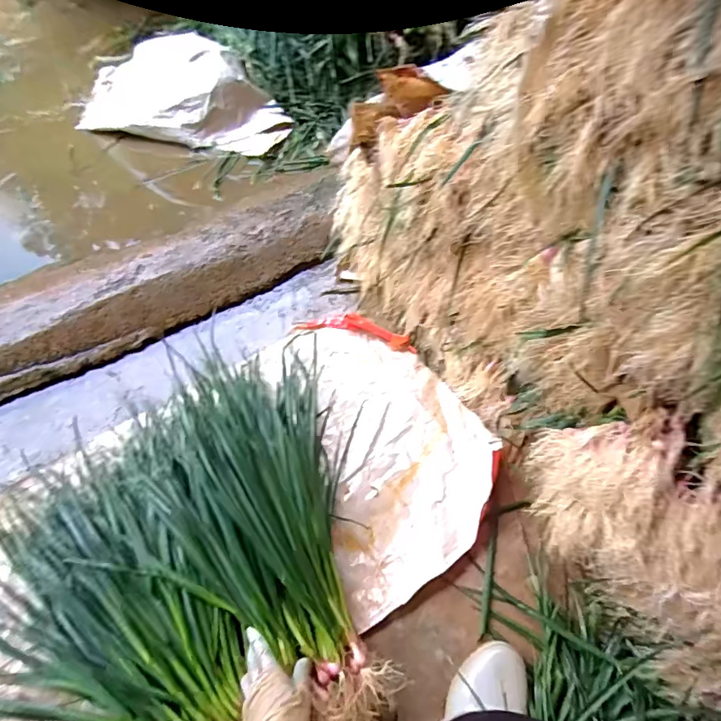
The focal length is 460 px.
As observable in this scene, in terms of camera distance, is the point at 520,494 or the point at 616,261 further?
the point at 520,494

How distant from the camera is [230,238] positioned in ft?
3.410

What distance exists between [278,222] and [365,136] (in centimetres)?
28.9

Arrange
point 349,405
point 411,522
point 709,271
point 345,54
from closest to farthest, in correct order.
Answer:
point 709,271, point 411,522, point 349,405, point 345,54

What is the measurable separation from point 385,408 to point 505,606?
14.62 inches

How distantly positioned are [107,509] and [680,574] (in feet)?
2.632

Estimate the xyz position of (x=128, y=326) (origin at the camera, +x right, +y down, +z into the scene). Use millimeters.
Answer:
(-491, -71, 964)

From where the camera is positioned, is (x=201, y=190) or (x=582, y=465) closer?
(x=582, y=465)

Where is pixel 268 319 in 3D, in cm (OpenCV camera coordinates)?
(-19.5, -8.8, 97.5)

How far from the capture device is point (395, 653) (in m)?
0.660

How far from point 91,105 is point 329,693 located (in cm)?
173.5

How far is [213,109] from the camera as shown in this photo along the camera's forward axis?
130.1 cm

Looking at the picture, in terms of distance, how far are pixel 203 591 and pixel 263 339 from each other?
1.573 ft

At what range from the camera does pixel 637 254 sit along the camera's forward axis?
46.7cm

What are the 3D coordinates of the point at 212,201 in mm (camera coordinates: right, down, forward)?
(-382, -412, 1182)

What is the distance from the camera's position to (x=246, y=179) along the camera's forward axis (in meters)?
1.215

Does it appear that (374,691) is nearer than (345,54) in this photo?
Yes

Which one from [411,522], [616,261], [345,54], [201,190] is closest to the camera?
[616,261]

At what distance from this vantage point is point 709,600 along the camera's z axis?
490 mm

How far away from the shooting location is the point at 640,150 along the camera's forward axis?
1.516 feet

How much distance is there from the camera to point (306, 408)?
33.45 inches

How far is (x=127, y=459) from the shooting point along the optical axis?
2.651 ft

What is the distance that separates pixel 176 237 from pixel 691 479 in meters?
1.049
